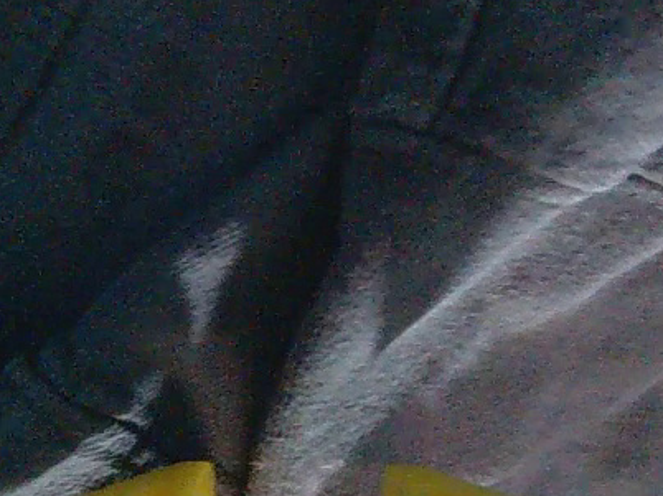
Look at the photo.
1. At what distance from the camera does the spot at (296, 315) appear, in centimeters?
In this image, the depth of the spot at (296, 315) is roughly 9.6 cm.
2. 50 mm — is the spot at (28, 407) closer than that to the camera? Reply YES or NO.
NO
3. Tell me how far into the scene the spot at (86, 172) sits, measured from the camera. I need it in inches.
In this image, the depth of the spot at (86, 172) is roughly 3.2 in.
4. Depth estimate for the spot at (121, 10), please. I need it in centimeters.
The camera sees the spot at (121, 10) at a depth of 7.8 cm.
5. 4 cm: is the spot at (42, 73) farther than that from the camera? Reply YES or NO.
YES
